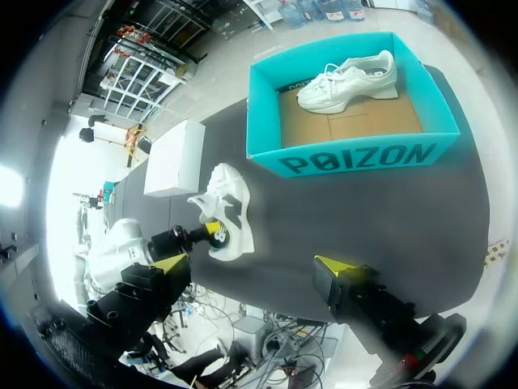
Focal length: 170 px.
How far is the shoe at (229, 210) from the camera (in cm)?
46.3
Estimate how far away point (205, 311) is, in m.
1.602
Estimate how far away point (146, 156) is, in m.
3.252
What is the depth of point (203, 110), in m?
2.165
